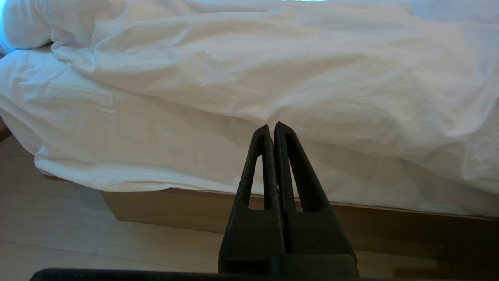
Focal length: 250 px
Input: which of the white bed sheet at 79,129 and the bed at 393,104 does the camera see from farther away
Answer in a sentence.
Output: That's the white bed sheet.
